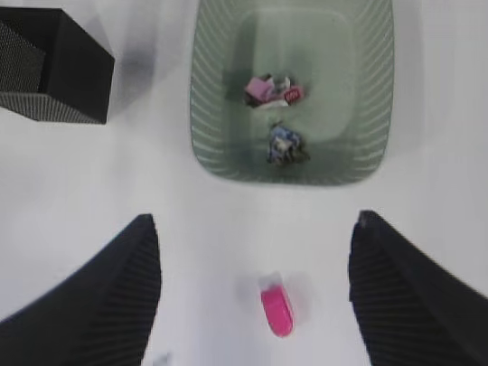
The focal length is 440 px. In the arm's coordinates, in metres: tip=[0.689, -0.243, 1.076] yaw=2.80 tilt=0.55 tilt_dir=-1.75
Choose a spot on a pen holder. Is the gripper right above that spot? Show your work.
Pen holder: at (37, 63)
Spot straight below the gripper: (277, 193)
Gap right in the picture ≈ -0.231 m
Gap up in the picture ≈ 0.128 m
Picture right, in the arm's axes = (cos(yaw), sin(yaw)) = (cos(2.80), sin(2.80)) = (-0.942, 0.335)
Picture up, in the arm's axes = (-sin(yaw), cos(yaw)) = (-0.335, -0.942)
Move = gap right × picture right + gap up × picture up = -0.231 × (-0.942, 0.335) + 0.128 × (-0.335, -0.942) = (0.175, -0.198) m
New position = tip + move = (0.689, -0.243) + (0.175, -0.198) = (0.864, -0.441) m
Distance to move = √(0.175² + (-0.198)²) = 0.264 m
Lined up (within 0.02 m)? 0.264 ≥ 0.02, so no
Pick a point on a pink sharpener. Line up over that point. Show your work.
Pink sharpener: at (277, 308)
Spot straight below the gripper: (277, 193)
Gap right in the picture ≈ 0.000 m
Gap up in the picture ≈ -0.090 m
Picture right, in the arm's axes = (cos(yaw), sin(yaw)) = (cos(2.80), sin(2.80)) = (-0.942, 0.335)
Picture up, in the arm's axes = (-sin(yaw), cos(yaw)) = (-0.335, -0.942)
Move = gap right × picture right + gap up × picture up = 0.000 × (-0.942, 0.335) + (-0.090) × (-0.335, -0.942) = (0.030, 0.085) m
New position = tip + move = (0.689, -0.243) + (0.030, 0.085) = (0.719, -0.158) m
Distance to move = √(0.030² + 0.085²) = 0.090 m
Lined up before moving (within 0.02 m)? 0.090 ≥ 0.02, so no
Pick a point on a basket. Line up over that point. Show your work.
Basket: at (222, 68)
Spot straight below the gripper: (277, 193)
Gap right in the picture ≈ -0.051 m
Gap up in the picture ≈ 0.121 m
Picture right, in the arm's axes = (cos(yaw), sin(yaw)) = (cos(2.80), sin(2.80)) = (-0.942, 0.335)
Picture up, in the arm's axes = (-sin(yaw), cos(yaw)) = (-0.335, -0.942)
Move = gap right × picture right + gap up × picture up = -0.051 × (-0.942, 0.335) + 0.121 × (-0.335, -0.942) = (0.008, -0.131) m
New position = tip + move = (0.689, -0.243) + (0.008, -0.131) = (0.697, -0.374) m
Distance to move = √(0.008² + (-0.131)²) = 0.131 m
Lined up before moving (within 0.02 m)? 0.131 ≥ 0.02, so no
